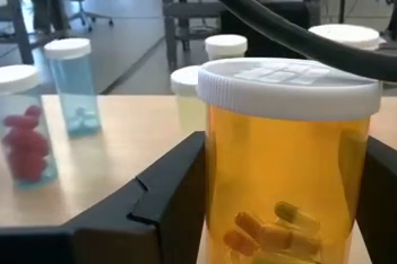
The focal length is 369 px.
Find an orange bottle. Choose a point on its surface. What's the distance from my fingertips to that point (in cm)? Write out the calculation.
Where the fingertips would meet: pixel (283, 151), depth ≈ 10.9 cm
Orange bottle: pixel (285, 192), depth ≈ 7.9 cm
Ahead = object depth - fingertip depth = 7.9 - 10.9 = -3.0 cm
Right of the fingertips ≈ -0.2 cm
Down from the fingertips ≈ 0.4 cm
Total distance = sqrt(ahead^2 + right^2 + down^2) = sqrt((-3.0)^2 + (-0.2)^2 + 0.4^2) = 3.0 cm
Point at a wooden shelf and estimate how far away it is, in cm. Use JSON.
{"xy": [105, 141], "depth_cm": 24.5}
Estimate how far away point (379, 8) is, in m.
3.59
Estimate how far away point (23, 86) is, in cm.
17.6
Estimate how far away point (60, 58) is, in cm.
22.3
